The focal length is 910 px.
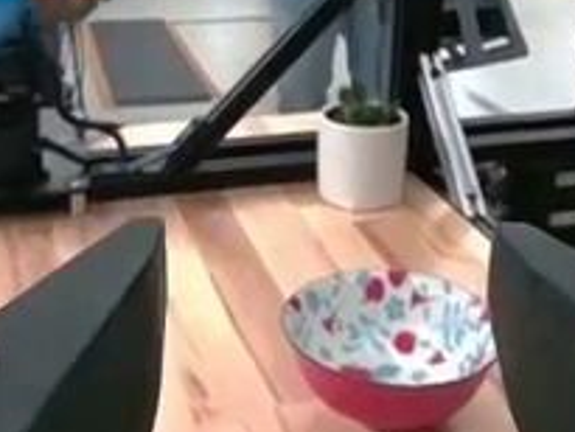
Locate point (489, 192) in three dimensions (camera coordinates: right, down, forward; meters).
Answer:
(0.194, -0.025, 0.887)

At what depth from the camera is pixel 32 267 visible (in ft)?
2.221

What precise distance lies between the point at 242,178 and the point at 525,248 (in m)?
0.728

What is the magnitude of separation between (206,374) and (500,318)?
0.469 meters

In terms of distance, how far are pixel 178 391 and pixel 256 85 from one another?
32.3 centimetres

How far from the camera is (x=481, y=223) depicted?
0.761 meters

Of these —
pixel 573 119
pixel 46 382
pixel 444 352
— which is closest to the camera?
pixel 46 382

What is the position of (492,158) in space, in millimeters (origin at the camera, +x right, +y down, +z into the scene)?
(196, -57, 880)

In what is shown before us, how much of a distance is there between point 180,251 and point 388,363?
217mm

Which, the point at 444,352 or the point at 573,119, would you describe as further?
the point at 573,119

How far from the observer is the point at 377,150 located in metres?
0.762

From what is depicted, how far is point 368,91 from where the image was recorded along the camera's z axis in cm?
79.7

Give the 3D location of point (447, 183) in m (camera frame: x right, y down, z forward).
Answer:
(0.138, -0.030, 0.798)

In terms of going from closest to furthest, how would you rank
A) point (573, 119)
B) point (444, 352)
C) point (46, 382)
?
point (46, 382) < point (444, 352) < point (573, 119)

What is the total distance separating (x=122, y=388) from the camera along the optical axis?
0.084m

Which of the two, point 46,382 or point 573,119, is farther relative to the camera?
point 573,119

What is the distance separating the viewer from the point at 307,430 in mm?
518

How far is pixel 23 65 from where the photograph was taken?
2.362ft

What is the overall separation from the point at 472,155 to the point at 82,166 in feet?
1.199

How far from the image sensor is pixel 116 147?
33.48 inches

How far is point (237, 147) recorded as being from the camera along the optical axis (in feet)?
2.823
